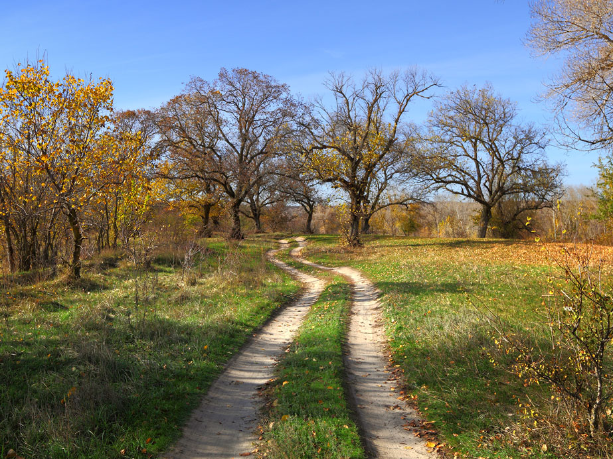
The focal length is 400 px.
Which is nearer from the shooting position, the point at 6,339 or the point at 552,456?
the point at 552,456

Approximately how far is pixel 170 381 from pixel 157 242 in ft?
44.8

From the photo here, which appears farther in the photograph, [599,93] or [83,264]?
[83,264]

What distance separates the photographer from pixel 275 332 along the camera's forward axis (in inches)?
381

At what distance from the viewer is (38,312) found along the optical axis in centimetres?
1004

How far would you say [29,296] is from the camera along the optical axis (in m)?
11.4

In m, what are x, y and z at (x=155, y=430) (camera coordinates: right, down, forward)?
(-1.87, 2.50, 4.97)

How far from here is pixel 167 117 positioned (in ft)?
100

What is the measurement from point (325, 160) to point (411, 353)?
18445 mm

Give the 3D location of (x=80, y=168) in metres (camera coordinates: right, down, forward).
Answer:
(-7.57, -2.04, 13.49)

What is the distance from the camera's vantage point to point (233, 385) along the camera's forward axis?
6.60m

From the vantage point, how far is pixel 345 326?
31.6 ft

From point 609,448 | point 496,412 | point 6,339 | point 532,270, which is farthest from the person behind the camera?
point 532,270

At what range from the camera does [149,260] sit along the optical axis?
48.1 feet

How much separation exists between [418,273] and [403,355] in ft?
26.8

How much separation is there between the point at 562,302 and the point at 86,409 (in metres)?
6.80

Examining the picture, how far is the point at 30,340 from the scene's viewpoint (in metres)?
7.78

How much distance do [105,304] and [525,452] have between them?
981 centimetres

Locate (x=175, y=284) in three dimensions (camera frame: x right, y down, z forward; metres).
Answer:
(-4.68, 1.95, 14.30)

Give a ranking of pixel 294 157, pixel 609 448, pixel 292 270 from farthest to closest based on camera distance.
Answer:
1. pixel 294 157
2. pixel 292 270
3. pixel 609 448

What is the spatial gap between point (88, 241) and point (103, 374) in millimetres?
15705

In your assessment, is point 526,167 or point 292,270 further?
point 526,167

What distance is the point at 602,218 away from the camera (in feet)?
78.6
